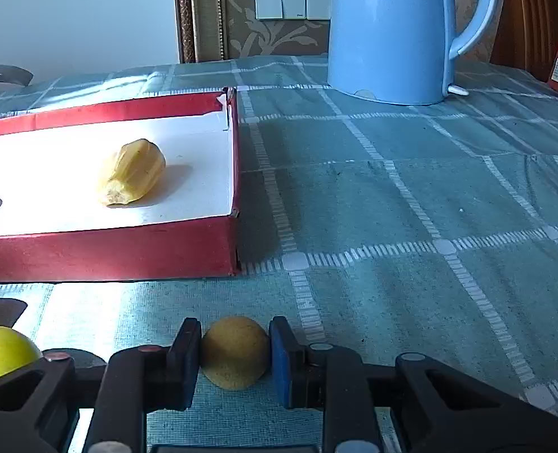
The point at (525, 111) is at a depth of 46.1 centimetres.
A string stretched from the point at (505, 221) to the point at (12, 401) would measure 27.8 centimetres.
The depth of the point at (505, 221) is 25.2 centimetres.
